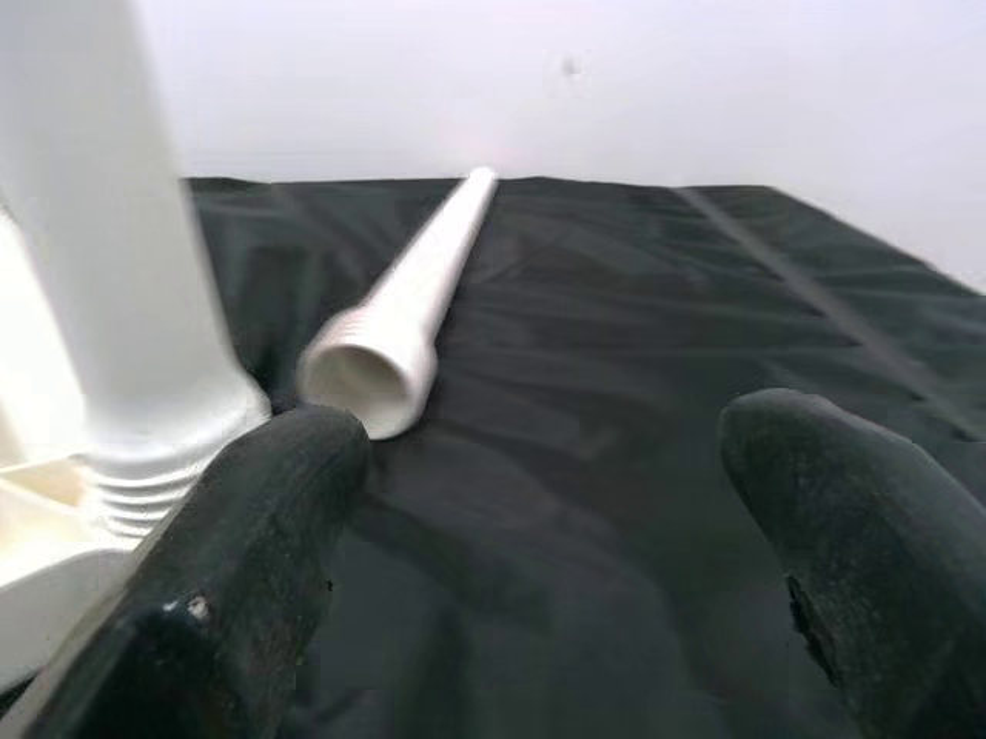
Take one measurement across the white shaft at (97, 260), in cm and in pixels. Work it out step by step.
True size: about 3.7 cm
Opposite edges: (39, 278), (197, 230)
Apparent size = sqrt((197 - 39)^2 + (278 - 230)^2) = 165 px
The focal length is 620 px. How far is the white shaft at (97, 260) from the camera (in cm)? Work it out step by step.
Depth = focal length * true size / apparent size = 620 * 3.7 / 165 = 13.9 cm
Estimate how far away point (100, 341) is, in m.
0.142
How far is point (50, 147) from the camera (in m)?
0.124
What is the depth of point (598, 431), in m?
0.265
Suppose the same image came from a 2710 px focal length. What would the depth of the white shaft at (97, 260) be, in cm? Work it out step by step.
Depth = focal length * true size / apparent size = 2710 * 3.7 / 165 = 60.8 cm
